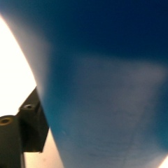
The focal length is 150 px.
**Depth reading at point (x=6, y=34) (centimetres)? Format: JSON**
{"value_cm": 31.0}

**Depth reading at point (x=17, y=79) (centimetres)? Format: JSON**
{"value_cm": 22.2}

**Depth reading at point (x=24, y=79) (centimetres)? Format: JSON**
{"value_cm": 22.1}

